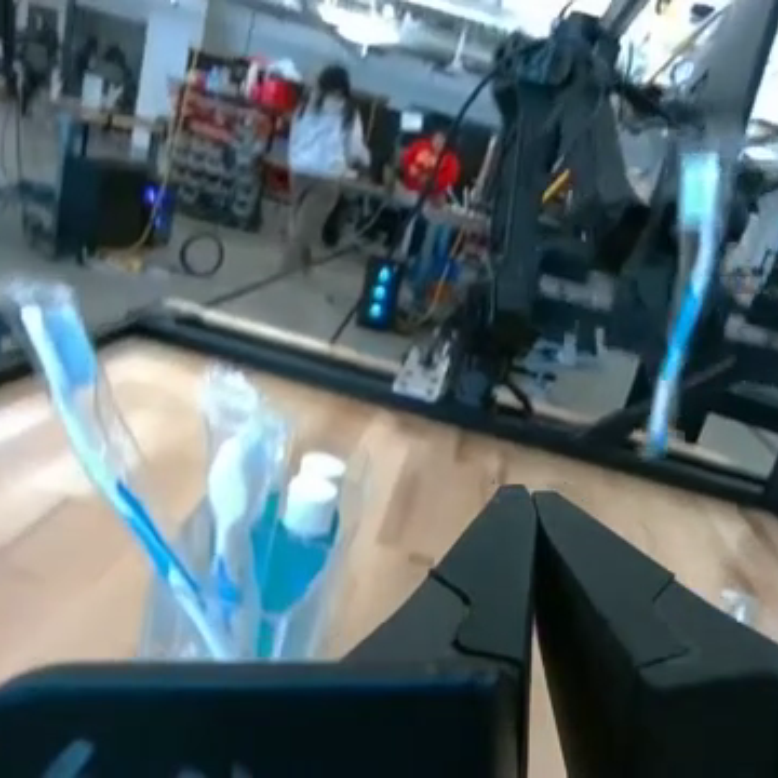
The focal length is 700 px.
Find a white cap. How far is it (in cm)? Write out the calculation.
Position in the image: (314, 495)
Opposite edges: (304, 537), (315, 475)
Size in pixels = √((315 − 304)² + (537 − 475)²) = 63 px
Actual size ≈ 2.9 cm
Depth = focal length × actual size / size in pixels = 700 × 2.9 / 63 = 32.2 cm
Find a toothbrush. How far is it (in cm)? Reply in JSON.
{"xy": [63, 349], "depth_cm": 24.2}
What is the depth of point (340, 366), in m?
0.594
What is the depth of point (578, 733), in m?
0.077
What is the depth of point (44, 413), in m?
0.416
